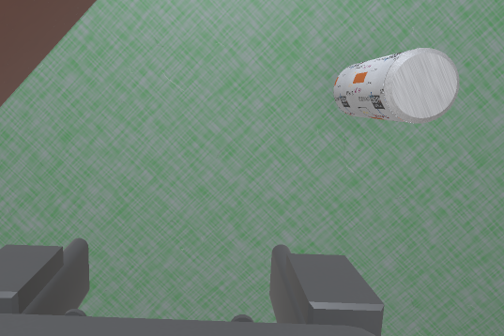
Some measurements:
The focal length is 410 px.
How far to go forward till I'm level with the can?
Approx. 168 millimetres
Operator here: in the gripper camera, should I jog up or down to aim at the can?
Up
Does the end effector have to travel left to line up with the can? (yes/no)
No
